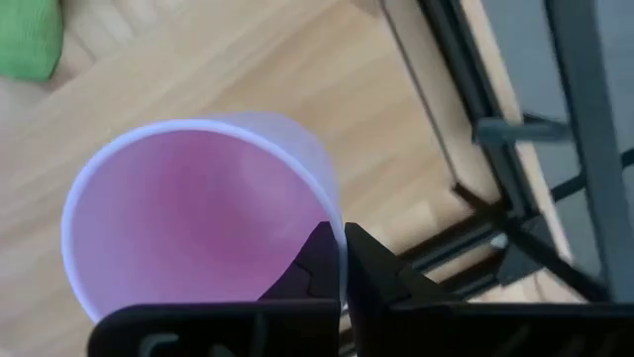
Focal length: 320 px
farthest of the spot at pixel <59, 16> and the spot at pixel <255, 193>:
The spot at pixel <59, 16>
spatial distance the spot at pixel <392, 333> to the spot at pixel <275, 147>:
4.8 cm
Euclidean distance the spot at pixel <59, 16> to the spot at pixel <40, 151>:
9.5 cm
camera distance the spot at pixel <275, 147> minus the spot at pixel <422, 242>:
-23.6 cm
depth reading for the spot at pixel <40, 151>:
21.4 cm
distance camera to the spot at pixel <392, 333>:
6.0 cm
